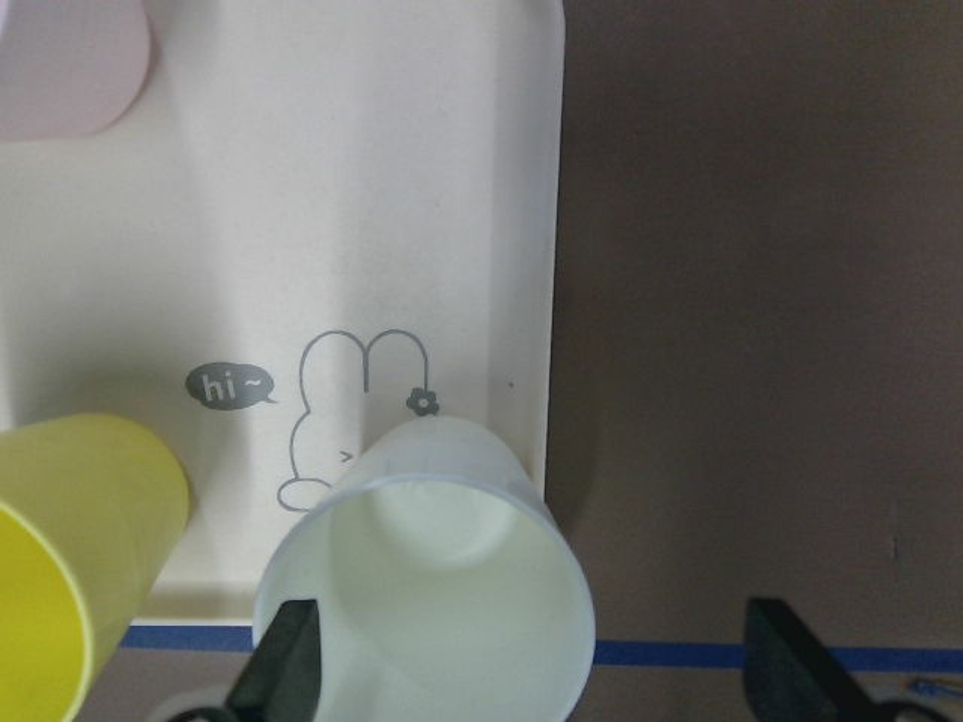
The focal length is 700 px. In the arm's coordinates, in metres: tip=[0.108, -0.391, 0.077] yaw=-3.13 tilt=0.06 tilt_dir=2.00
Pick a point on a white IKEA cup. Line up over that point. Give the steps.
White IKEA cup: pixel (440, 570)
Spot straight below the gripper: (517, 492)
Error right in the picture ≈ -0.027 m
Error up in the picture ≈ -0.028 m
Picture right, in the arm's axes = (cos(yaw), sin(yaw)) = (cos(-3.13), sin(-3.13)) = (-1.000, -0.012)
Picture up, in the arm's axes = (-sin(yaw), cos(yaw)) = (0.012, -1.000)
Move = error right × picture right + error up × picture up = -0.027 × (-1.000, -0.012) + (-0.028) × (0.012, -1.000) = (0.027, 0.028) m
Goal = tip + move = (0.108, -0.391) + (0.027, 0.028) = (0.135, -0.363) m
Length of the move = √(0.027² + 0.028²) = 0.039 m
Lined up before moving (within 0.02 m)? 0.039 ≥ 0.02, so no
